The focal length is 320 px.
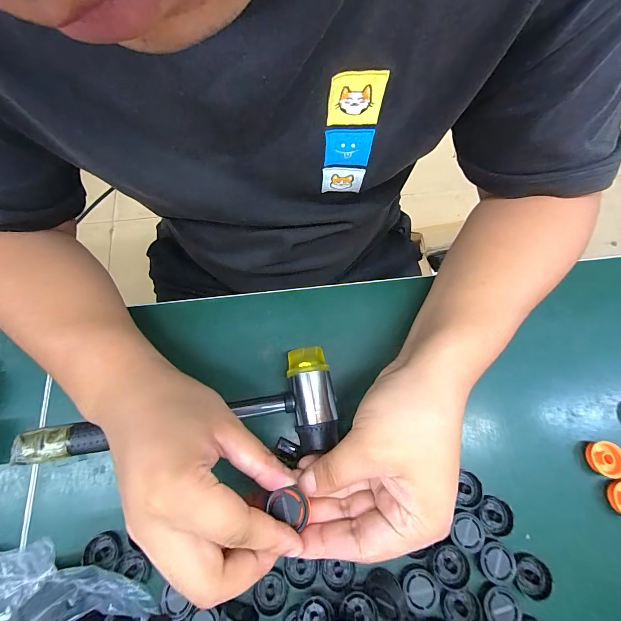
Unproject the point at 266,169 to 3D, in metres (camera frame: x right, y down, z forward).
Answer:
(-0.038, -0.120, 0.265)

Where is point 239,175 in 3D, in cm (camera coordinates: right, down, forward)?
(-6.2, -11.6, 26.7)

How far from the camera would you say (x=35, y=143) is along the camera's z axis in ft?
0.712

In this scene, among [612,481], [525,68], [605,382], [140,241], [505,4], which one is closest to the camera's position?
[505,4]

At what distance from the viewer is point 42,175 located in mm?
234

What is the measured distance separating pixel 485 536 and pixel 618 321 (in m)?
0.234

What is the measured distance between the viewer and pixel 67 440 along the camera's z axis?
248 mm

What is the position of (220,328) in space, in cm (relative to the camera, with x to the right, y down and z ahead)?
(-8.7, 1.6, 30.4)

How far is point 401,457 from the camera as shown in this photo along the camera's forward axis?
0.180m

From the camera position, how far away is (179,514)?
15.4 centimetres

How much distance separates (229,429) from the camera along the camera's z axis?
0.199m

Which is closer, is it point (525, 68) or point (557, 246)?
point (525, 68)

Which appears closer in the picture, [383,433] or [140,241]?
[383,433]

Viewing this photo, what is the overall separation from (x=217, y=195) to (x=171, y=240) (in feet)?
0.644

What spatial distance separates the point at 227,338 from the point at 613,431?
33.5 cm

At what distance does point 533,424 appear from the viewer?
0.944 feet

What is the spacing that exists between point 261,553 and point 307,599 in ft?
0.306

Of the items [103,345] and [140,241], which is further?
[140,241]

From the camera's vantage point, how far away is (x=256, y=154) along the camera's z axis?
25.0 cm

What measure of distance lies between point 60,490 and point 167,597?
117 mm

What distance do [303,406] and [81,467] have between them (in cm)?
18.8

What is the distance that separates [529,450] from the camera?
0.922 feet

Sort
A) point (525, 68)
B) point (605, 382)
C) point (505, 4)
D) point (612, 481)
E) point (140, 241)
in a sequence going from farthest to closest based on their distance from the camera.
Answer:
point (140, 241) > point (605, 382) > point (612, 481) > point (525, 68) > point (505, 4)
